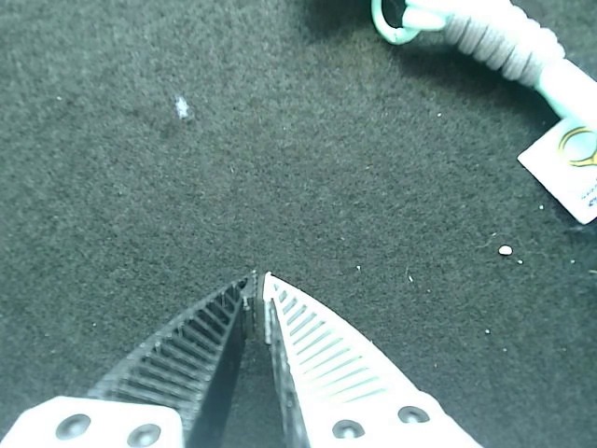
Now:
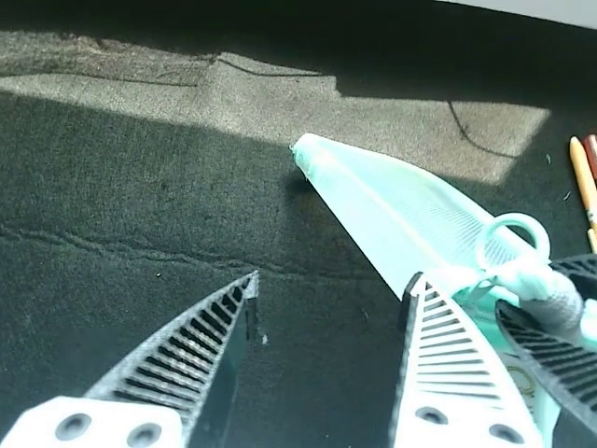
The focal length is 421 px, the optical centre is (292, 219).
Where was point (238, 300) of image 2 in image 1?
on the gripper
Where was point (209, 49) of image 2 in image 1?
out of view
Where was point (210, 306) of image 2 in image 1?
on the gripper
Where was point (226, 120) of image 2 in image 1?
out of view
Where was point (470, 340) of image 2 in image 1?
on the gripper
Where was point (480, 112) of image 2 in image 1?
out of view
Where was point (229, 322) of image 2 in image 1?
on the gripper
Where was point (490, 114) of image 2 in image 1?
out of view
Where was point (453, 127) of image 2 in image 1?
out of view
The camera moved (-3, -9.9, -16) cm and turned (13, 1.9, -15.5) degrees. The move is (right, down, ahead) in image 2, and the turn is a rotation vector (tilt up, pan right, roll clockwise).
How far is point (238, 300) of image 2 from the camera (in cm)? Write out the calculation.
In image 1: it moves with the camera, so can't triangulate
Estimated depth ≈ 13.2 cm
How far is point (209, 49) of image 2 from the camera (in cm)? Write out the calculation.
In image 1: out of view, so can't triangulate
Estimated depth ≈ 40.4 cm
